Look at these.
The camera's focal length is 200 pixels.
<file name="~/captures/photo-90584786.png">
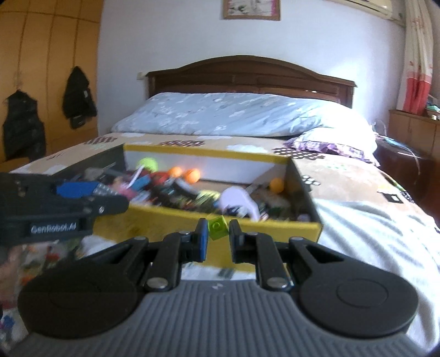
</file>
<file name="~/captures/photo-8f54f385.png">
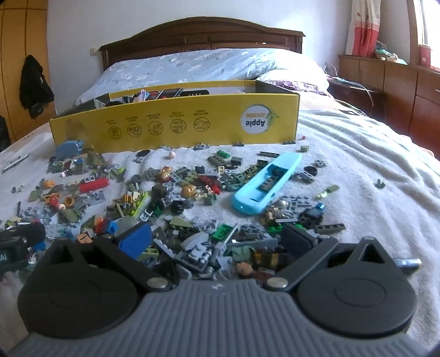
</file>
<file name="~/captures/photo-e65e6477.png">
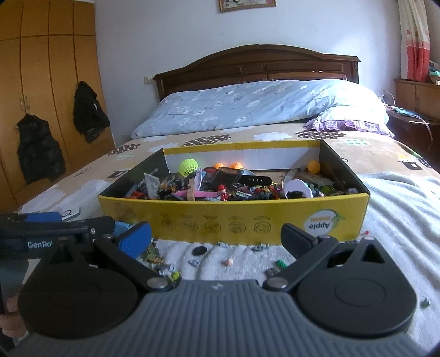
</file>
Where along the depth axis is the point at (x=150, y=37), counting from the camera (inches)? 74.5 inches
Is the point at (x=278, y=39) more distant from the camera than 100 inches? no
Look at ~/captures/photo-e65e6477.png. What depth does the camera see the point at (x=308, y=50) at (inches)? 60.3 inches
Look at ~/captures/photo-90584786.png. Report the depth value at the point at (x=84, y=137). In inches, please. 88.2 inches
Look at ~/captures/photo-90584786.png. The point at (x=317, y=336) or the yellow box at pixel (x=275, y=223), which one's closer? the point at (x=317, y=336)
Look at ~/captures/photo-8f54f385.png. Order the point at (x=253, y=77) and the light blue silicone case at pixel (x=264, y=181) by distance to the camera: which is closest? the light blue silicone case at pixel (x=264, y=181)
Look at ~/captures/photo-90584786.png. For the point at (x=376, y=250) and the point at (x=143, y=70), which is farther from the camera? the point at (x=143, y=70)
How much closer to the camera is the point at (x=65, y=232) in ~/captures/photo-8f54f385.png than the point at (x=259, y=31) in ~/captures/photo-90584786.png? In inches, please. 56.7 inches
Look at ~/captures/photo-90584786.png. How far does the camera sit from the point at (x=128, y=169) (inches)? 24.4 inches
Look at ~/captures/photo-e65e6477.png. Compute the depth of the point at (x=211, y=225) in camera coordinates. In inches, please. 13.1 inches
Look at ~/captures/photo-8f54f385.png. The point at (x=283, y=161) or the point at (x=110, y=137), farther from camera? the point at (x=110, y=137)
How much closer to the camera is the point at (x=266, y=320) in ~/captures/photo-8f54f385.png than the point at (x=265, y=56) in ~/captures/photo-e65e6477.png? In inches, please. 64.6 inches
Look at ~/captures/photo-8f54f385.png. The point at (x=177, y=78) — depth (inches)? 50.9 inches
